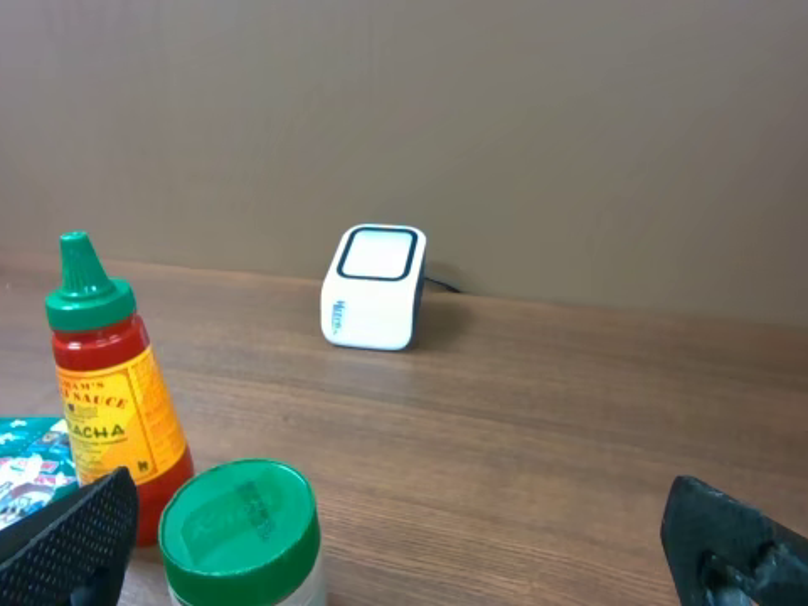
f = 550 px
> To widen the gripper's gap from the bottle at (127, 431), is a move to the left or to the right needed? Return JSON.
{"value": "right"}
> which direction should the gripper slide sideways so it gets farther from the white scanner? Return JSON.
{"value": "right"}
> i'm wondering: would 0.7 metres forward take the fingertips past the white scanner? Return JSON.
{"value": true}
